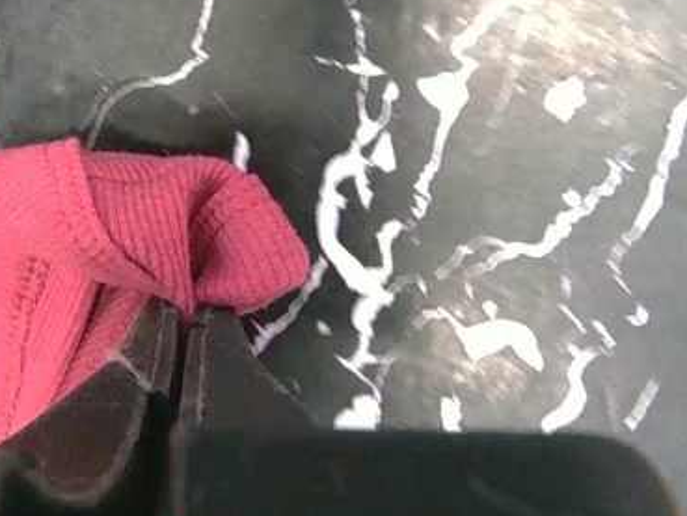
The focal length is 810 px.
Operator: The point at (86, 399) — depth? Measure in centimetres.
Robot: 9 centimetres
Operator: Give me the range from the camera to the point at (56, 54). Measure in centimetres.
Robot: 15 centimetres
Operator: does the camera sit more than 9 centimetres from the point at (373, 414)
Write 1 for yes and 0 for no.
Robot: 1
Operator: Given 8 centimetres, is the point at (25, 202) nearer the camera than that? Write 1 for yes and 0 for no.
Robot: 0
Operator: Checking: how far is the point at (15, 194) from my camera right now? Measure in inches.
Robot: 5 inches
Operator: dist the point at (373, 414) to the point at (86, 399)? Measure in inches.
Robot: 4 inches
